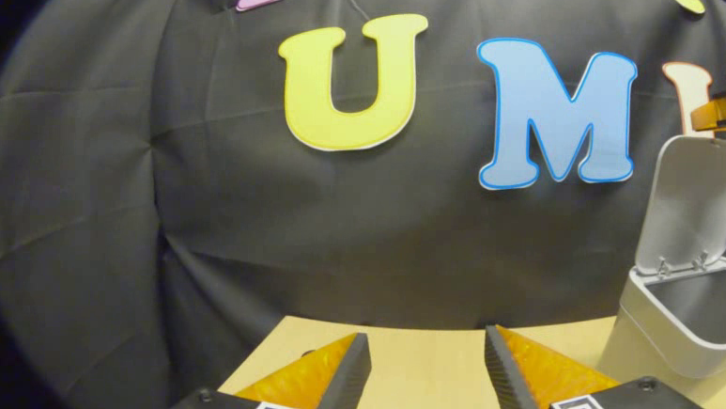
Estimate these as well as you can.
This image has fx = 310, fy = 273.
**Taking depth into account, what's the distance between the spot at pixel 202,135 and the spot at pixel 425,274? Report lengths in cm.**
The segment joining the spot at pixel 202,135 and the spot at pixel 425,274 has a length of 69.6 cm.

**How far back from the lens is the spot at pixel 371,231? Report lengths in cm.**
The depth of the spot at pixel 371,231 is 62.7 cm.

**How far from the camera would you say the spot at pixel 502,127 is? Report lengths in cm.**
The camera is separated from the spot at pixel 502,127 by 50.6 cm.

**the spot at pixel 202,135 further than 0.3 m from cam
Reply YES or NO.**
YES

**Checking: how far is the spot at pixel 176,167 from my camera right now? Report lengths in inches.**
From the viewpoint of this photo, the spot at pixel 176,167 is 30.5 in away.

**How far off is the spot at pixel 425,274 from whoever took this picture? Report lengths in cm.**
Along the camera's viewing axis, the spot at pixel 425,274 is 61.2 cm out.

